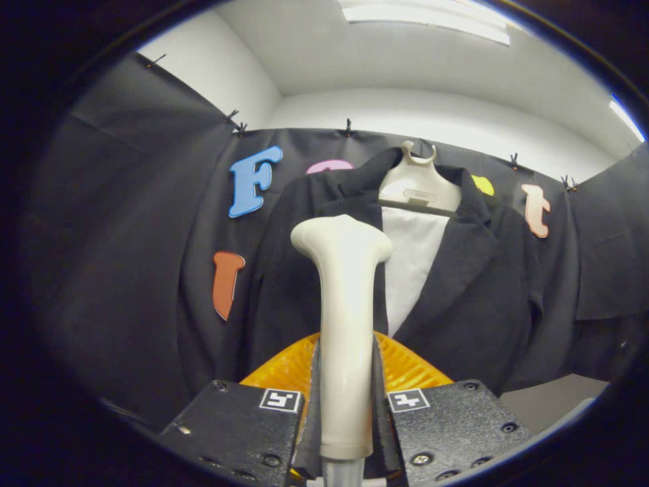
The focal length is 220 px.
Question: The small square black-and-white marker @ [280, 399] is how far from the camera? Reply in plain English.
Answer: It's about 5.9 cm away.

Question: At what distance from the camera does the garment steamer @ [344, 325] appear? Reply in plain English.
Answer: It's 11.2 cm away.

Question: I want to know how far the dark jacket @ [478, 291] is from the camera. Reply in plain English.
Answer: About 20.0 cm.

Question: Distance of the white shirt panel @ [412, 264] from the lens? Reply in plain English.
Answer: It's roughly 22.9 cm from the lens.

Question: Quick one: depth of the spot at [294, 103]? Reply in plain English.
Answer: 174.4 cm, roughly.

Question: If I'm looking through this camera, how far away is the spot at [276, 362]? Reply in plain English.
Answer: Estimated at 9.6 cm.

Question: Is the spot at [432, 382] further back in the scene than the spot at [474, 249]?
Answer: Nope.

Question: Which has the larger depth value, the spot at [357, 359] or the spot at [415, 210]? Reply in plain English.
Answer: The farther one is the spot at [415, 210].

